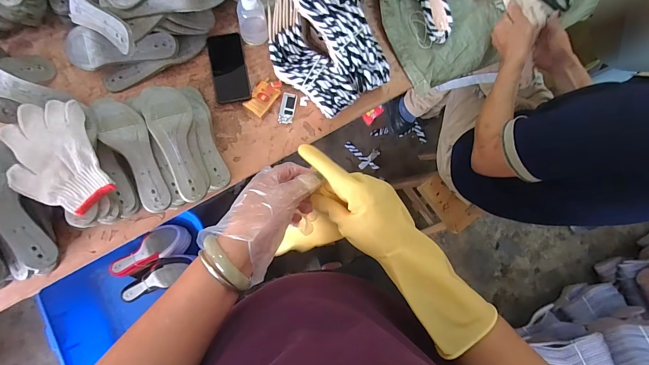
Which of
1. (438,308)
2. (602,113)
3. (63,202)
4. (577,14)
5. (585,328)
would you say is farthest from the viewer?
(585,328)

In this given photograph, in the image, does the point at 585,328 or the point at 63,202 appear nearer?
the point at 63,202

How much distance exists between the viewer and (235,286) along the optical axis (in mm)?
312

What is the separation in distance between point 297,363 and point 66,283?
4.482ft

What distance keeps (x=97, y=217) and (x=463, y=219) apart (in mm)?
954

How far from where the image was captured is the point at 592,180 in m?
0.667

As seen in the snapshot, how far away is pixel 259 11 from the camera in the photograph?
653 millimetres

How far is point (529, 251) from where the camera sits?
1439mm

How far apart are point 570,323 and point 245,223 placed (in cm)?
151.0

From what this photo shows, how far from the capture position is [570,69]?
2.440ft

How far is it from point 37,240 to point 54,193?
11.4 cm

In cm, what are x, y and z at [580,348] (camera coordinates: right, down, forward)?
(89.4, 58.0, 107.5)

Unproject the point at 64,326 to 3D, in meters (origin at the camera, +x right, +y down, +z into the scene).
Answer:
(-0.994, 0.549, 1.177)

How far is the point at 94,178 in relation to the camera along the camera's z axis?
53.1 centimetres

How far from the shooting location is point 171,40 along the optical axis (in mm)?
645

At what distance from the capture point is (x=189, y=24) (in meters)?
0.643

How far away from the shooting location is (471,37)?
77.4cm

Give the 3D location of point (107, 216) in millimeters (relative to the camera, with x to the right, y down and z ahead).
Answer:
(-404, 63, 575)

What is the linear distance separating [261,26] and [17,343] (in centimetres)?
145.6

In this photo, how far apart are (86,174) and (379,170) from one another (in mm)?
1115

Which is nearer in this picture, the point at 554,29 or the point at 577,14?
the point at 554,29

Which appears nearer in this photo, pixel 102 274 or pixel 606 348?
pixel 606 348

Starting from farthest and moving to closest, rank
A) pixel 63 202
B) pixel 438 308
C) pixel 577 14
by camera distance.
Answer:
pixel 577 14
pixel 63 202
pixel 438 308
